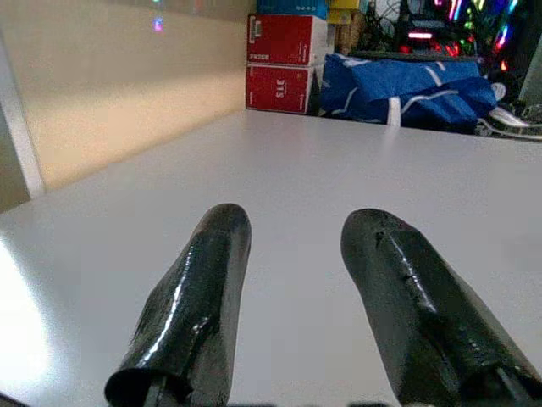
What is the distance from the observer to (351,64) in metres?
0.736

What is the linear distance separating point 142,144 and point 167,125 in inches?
2.58

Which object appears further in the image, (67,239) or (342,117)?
(342,117)

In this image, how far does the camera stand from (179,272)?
0.066 meters

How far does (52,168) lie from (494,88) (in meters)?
1.028

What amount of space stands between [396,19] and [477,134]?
2.096 ft

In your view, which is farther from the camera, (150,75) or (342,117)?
(342,117)

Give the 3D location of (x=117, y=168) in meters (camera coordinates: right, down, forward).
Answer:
(-0.195, -0.043, 0.439)

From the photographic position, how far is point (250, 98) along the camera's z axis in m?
0.827

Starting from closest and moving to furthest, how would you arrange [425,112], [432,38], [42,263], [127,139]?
[42,263] → [127,139] → [425,112] → [432,38]

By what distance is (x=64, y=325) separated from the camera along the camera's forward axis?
20.4 centimetres

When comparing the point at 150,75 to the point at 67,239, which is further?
the point at 150,75

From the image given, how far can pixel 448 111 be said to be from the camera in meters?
0.726

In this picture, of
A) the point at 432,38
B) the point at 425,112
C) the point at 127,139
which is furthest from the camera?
the point at 432,38

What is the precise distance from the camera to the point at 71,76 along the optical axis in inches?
15.31

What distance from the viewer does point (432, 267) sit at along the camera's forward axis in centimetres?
6.6

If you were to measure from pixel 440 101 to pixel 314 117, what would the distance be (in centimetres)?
26.4

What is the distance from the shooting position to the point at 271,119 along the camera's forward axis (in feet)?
2.377

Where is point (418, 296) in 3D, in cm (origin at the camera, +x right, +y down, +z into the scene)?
(2.7, 1.7, 6.3)

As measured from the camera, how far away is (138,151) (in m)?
0.516

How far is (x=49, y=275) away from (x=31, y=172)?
175mm

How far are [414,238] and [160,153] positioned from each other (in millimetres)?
466

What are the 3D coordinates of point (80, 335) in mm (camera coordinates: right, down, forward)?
(-109, 76, 197)
